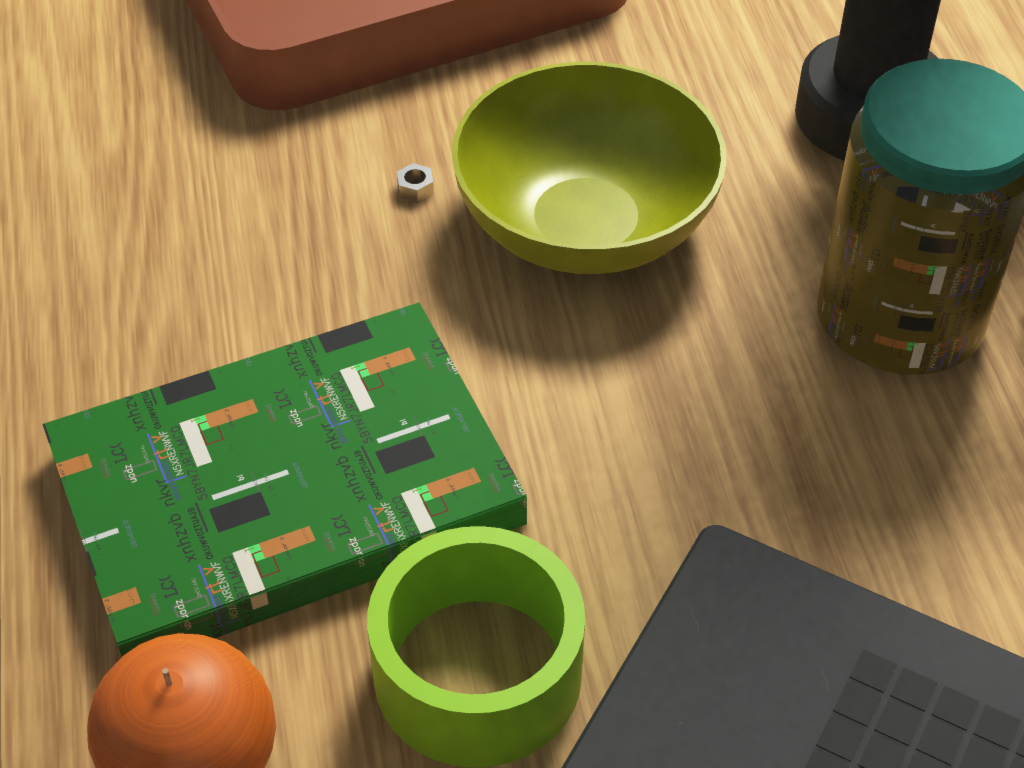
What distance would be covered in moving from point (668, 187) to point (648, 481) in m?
0.197

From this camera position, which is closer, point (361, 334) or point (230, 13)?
point (361, 334)

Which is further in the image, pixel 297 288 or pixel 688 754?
pixel 297 288

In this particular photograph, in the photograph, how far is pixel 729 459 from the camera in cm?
85.1

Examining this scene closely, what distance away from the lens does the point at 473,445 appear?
828 millimetres

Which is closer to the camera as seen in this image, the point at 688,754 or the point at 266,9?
the point at 688,754

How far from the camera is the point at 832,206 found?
96.5cm

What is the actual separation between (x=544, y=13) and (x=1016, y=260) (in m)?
0.320

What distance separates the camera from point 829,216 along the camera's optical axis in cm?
96.0

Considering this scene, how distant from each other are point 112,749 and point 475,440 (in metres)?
0.235

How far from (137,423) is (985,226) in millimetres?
415

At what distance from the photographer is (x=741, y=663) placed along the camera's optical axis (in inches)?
30.06

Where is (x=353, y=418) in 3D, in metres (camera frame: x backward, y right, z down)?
(-0.839, -0.077, 0.017)

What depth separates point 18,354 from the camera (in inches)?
35.24

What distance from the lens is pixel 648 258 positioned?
0.893 metres

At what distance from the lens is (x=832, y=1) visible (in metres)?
1.082

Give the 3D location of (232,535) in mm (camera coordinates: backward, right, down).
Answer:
(-795, -129, 70)

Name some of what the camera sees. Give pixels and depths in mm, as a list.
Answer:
- nut (412,177): 974 mm
